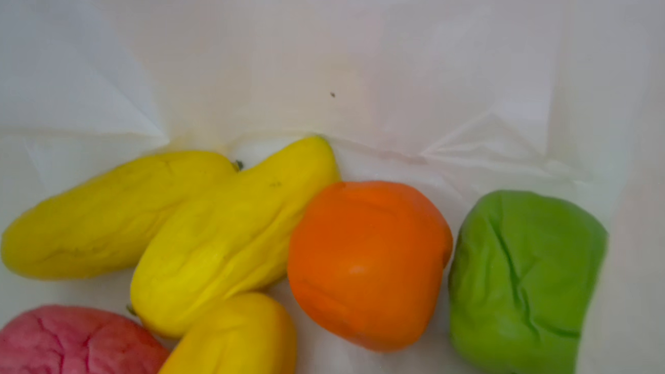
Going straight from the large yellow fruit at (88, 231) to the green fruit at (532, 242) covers 209 mm.
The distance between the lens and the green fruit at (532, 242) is 134 mm.
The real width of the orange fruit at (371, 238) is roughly 66 mm.
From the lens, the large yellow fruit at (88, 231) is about 174 mm away.
